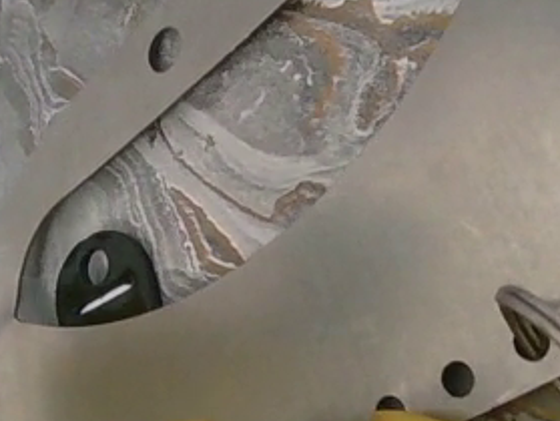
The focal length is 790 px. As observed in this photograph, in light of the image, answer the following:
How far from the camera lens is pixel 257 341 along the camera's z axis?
11.5 centimetres

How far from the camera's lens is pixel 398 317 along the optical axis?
0.337 ft

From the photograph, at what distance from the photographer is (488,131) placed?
97 mm

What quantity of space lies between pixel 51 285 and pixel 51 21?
5.5 centimetres

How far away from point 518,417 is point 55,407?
0.087 m

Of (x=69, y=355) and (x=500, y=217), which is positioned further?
(x=69, y=355)

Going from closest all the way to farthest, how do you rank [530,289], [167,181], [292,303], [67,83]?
[530,289], [292,303], [167,181], [67,83]

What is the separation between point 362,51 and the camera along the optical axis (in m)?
0.110

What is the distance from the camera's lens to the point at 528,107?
93 mm

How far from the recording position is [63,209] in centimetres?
15.3

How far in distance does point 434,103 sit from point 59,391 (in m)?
0.087

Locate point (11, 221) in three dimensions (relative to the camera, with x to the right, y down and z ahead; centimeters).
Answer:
(-5.6, 0.2, 16.5)

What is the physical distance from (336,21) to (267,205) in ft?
0.096

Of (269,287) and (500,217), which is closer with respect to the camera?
(500,217)

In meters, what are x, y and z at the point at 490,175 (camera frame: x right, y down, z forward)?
(0.026, -0.004, 0.096)

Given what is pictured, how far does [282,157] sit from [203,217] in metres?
0.018

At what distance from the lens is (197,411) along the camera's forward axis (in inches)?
4.77

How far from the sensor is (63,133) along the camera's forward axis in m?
0.155

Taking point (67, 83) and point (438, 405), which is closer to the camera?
point (438, 405)

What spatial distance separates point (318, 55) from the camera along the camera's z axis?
0.115m

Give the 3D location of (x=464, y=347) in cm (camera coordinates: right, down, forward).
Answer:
(2.2, 1.7, 9.6)

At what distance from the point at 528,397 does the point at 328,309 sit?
2.9 centimetres

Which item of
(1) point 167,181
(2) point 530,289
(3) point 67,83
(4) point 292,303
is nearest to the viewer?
(2) point 530,289
